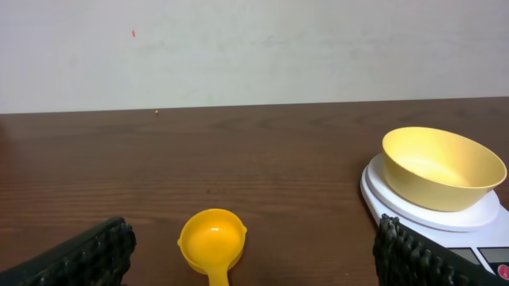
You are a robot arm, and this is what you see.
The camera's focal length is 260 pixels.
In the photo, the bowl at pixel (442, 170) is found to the right of the gripper.
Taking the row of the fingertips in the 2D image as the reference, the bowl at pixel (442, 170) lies above it.
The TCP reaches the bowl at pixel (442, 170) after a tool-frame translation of 0.24 metres right, 0.10 metres down and 0.20 metres forward.
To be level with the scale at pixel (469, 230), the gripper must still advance 0.13 metres.
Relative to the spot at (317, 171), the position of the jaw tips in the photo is lower.
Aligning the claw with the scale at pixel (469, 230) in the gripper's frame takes 0.22 metres right and 0.13 metres down.
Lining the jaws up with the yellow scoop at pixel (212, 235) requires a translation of 0.05 metres left and 0.14 metres down.
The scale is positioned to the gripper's right.
